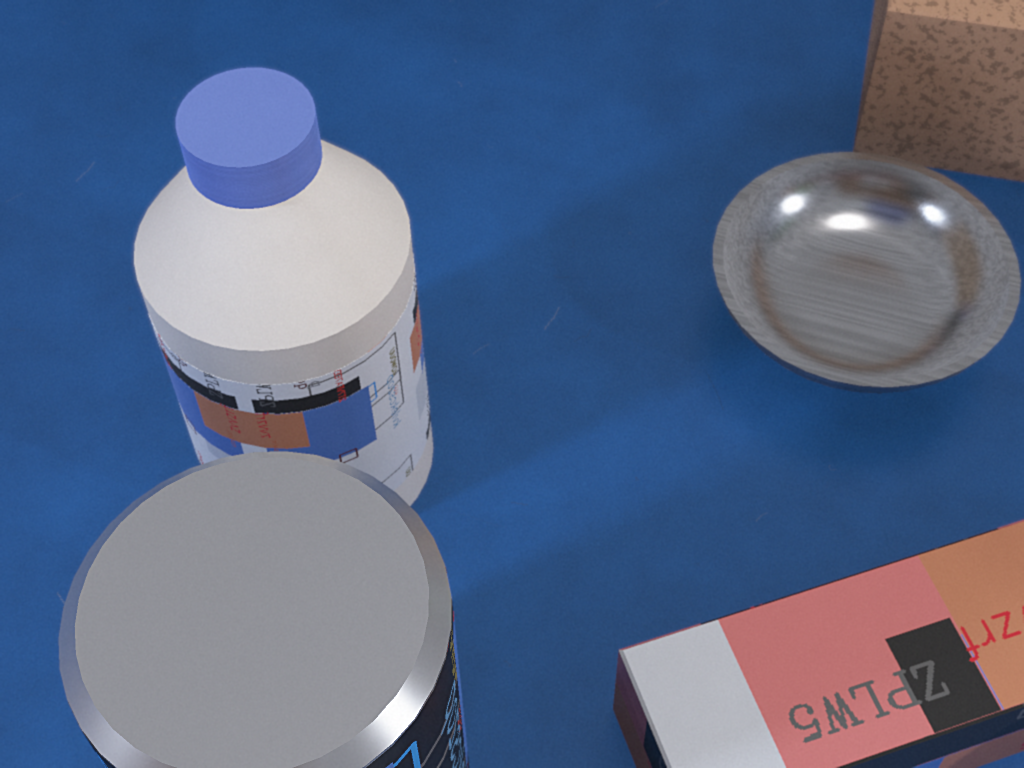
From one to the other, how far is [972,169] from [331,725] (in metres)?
0.312

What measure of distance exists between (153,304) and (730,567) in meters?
0.169

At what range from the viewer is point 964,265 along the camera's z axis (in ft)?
1.498

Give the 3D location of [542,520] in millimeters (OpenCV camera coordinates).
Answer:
(8, 38, 420)

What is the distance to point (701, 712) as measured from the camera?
0.348 meters

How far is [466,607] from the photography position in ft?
1.327

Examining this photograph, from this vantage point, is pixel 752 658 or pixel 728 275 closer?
pixel 752 658

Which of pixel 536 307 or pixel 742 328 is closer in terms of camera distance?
pixel 742 328

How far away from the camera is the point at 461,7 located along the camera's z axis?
542 mm

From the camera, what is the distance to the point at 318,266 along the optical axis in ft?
1.106

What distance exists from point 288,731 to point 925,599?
16.8 centimetres

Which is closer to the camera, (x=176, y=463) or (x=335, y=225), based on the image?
(x=335, y=225)

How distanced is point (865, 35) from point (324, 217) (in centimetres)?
26.8

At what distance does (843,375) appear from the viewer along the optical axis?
419mm

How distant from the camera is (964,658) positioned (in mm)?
355

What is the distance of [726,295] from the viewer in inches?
17.16

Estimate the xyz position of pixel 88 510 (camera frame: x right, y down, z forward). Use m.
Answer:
(-0.118, 0.035, 0.424)

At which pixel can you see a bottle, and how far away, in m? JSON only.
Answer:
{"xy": [285, 287], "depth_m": 0.336}
